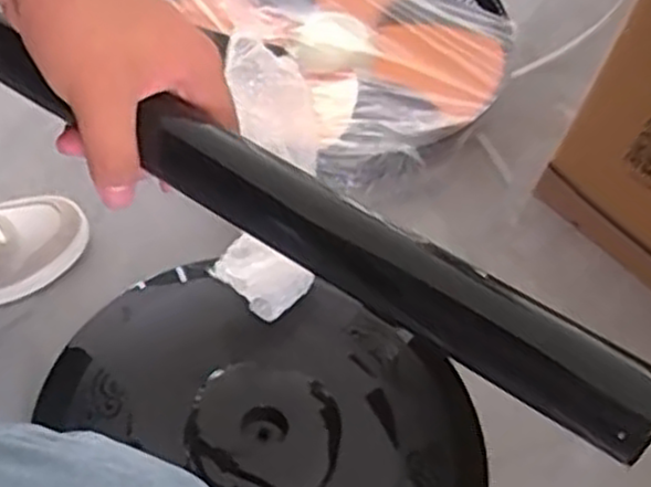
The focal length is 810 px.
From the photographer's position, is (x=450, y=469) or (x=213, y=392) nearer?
(x=450, y=469)

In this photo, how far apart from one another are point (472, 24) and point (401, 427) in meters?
0.50

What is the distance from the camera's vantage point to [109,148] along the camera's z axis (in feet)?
1.20

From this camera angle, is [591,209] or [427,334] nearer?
[427,334]

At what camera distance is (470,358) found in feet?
1.11

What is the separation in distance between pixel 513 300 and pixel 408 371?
41.2cm

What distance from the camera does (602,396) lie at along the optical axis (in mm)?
317

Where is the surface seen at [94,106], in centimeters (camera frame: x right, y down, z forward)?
(-10.2, -6.0, 35.6)

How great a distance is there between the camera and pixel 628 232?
86.5 centimetres

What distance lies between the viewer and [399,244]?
1.132 feet

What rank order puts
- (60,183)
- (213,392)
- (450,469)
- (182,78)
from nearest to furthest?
(182,78), (450,469), (213,392), (60,183)

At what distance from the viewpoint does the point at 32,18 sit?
0.35 m

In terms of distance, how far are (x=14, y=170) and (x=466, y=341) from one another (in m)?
0.66

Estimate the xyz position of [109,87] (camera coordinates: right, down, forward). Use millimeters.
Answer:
(-95, -68, 356)

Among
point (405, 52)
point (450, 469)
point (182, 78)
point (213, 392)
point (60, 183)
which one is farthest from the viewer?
point (405, 52)

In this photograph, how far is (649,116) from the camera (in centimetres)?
77.0

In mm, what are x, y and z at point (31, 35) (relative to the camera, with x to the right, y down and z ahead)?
(-131, -92, 359)

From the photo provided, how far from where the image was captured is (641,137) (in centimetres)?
79.4

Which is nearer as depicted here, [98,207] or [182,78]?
[182,78]

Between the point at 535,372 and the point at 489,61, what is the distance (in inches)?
26.24

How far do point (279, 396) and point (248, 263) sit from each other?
5.25 inches

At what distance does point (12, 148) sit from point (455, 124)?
468 millimetres

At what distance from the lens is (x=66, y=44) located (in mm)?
350
